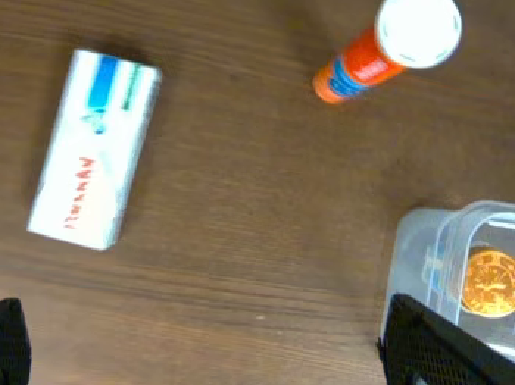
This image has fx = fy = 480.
If you covered the left half of this photo with your hand, would most of the white Panadol box at pixel (112, 85) still be visible?
no
Would pulling the white Panadol box at pixel (112, 85) to the right bring it closer to the centre of the photo?
yes
